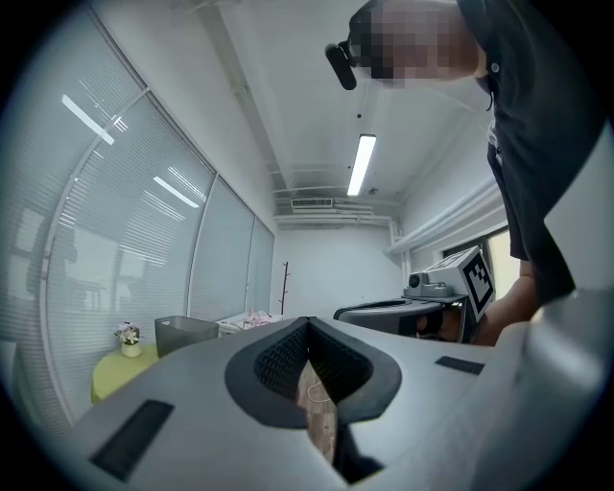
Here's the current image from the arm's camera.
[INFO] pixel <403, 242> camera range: 2.55 meters
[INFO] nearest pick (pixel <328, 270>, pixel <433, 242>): pixel <433, 242>
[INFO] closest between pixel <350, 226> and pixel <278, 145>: pixel <278, 145>
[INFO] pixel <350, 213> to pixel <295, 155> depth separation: 0.73 meters
